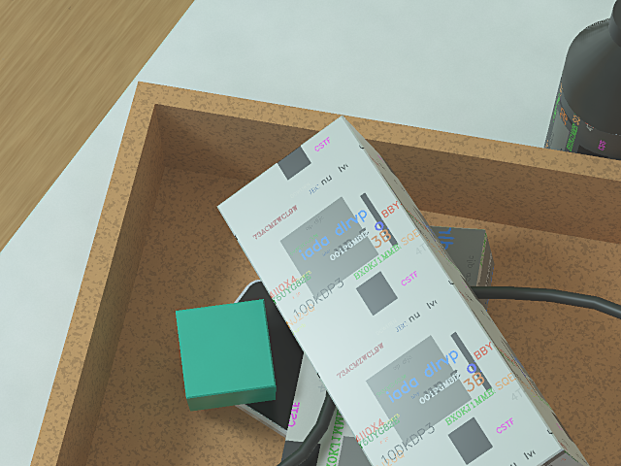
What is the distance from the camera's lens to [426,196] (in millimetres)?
968

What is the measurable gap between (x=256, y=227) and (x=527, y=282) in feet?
0.637

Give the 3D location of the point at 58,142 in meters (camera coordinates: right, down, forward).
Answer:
(-0.260, -0.094, 1.744)

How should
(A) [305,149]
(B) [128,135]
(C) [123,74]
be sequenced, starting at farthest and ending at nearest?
(C) [123,74]
(B) [128,135]
(A) [305,149]

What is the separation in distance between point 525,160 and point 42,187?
894 mm

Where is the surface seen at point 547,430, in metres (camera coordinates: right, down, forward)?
(0.107, 0.089, 0.760)

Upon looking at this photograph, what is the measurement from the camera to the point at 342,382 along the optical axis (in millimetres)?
803

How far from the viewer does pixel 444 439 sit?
0.776 metres

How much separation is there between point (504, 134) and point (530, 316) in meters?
0.121

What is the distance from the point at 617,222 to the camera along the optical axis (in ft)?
3.123

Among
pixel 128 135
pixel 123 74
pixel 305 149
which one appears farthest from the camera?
pixel 123 74

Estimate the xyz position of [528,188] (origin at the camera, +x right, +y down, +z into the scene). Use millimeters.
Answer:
(121, -25, 937)

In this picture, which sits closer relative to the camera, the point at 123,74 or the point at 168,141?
the point at 168,141

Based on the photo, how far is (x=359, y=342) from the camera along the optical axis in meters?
0.806

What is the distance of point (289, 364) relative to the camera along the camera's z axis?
93.1 cm

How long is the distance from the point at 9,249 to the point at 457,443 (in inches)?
12.87

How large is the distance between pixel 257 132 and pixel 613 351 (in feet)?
0.766

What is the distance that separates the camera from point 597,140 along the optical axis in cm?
90.7

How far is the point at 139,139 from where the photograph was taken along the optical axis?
3.027ft

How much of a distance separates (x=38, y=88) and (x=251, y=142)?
86.7cm

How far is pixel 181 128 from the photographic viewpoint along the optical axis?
0.952 metres

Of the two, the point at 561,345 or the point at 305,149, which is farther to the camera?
the point at 561,345
